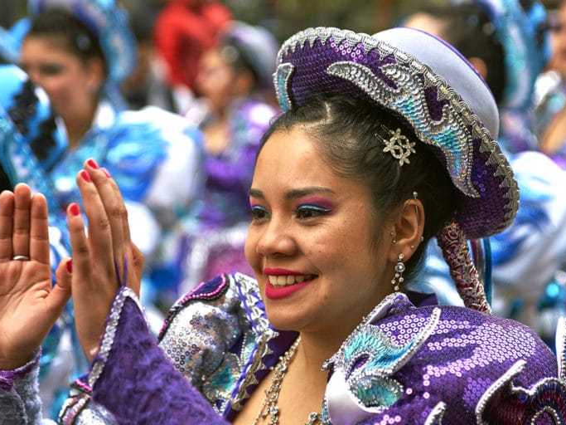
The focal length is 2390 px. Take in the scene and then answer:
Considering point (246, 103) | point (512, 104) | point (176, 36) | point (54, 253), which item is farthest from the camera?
point (176, 36)

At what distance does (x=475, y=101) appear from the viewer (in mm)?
4606

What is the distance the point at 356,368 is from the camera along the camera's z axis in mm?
4106

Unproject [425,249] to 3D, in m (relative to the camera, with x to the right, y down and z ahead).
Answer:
(0.28, 0.07, 4.73)

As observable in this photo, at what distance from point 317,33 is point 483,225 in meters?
0.54

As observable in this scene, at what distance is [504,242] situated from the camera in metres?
7.29

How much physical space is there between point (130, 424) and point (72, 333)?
3485 mm

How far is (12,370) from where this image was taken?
466 cm

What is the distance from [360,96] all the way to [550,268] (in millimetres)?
3118

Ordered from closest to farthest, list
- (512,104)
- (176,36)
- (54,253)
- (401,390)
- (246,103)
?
(401,390), (54,253), (512,104), (246,103), (176,36)

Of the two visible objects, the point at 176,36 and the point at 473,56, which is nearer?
the point at 473,56

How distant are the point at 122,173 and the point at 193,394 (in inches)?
295

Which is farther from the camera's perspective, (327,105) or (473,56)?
(473,56)

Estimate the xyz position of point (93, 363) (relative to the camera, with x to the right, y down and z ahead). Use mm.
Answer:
(-320, 253, 4027)

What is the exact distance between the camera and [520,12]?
317 inches

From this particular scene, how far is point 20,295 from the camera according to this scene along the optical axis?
4.67 m

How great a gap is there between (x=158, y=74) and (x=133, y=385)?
15.1m

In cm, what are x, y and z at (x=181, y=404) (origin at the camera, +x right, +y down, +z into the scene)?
(-17, 32, 394)

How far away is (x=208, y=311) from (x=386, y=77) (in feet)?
2.74

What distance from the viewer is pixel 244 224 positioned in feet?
45.2

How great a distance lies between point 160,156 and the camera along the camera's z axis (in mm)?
11749

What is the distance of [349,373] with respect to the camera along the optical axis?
411 cm

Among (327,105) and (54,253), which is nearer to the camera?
(327,105)
